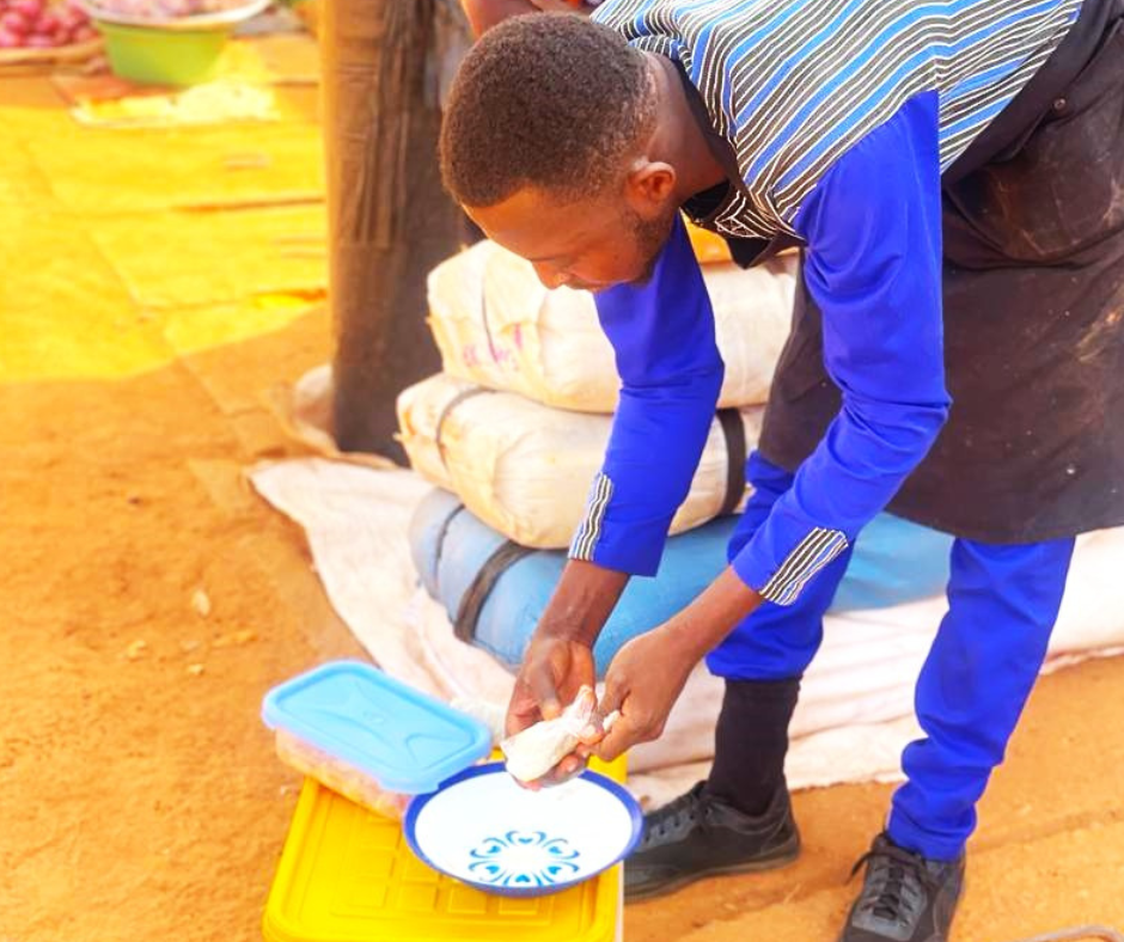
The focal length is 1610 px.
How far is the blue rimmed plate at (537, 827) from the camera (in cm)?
206.8
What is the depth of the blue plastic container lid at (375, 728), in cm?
222.7
